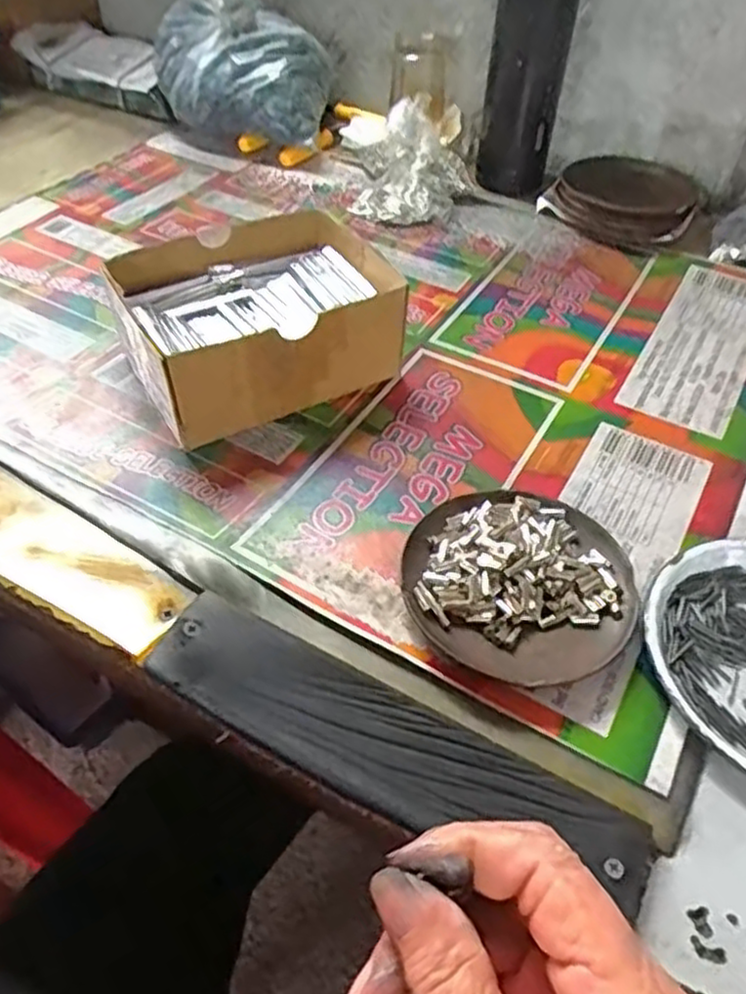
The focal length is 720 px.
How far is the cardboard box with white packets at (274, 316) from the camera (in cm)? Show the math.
Edge pixels: (133, 370), (403, 277)
Actual size ≈ 18.8 cm
Size in the image = √((403 - 133)² + (370 - 277)²) = 286 px
Distance from the camera = focal length · actual size / size in the image = 720 · 18.8 / 286 = 47.3 cm
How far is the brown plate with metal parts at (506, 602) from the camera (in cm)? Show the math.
Edge pixels: (400, 586), (637, 586)
Actual size ≈ 12.1 cm
Size in the image = 637 - 400 = 237 px
Distance from the camera = focal length · actual size / size in the image = 720 · 12.1 / 237 = 36.8 cm
